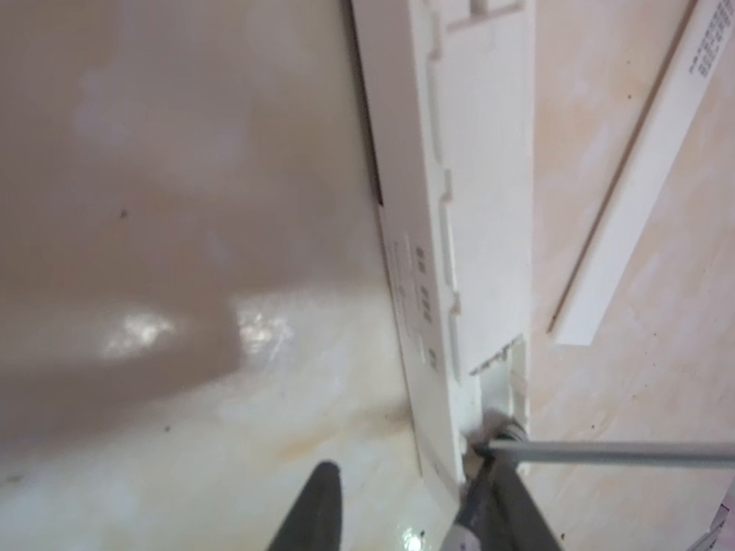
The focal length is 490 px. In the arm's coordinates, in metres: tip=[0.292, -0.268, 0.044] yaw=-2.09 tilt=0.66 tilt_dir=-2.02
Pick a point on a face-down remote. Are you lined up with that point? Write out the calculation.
Face-down remote: at (445, 196)
Going straight down, the gripper lands at: (315, 384)
Gap right in the picture ≈ 0.018 m
Gap up in the picture ≈ 0.048 m
Picture right, in the arm's axes = (cos(yaw), sin(yaw)) = (cos(-2.09), sin(-2.09)) = (-0.496, -0.868)
Picture up, in the arm's axes = (-sin(yaw), cos(yaw)) = (0.868, -0.496)
Move = gap right × picture right + gap up × picture up = 0.018 × (-0.496, -0.868) + 0.048 × (0.868, -0.496) = (0.033, -0.039) m
Goal = tip + move = (0.292, -0.268) + (0.033, -0.039) = (0.325, -0.307) m
Distance to move = √(0.033² + (-0.039)²) = 0.051 m
Lined up (within 0.02 m)? 0.051 ≥ 0.02, so no
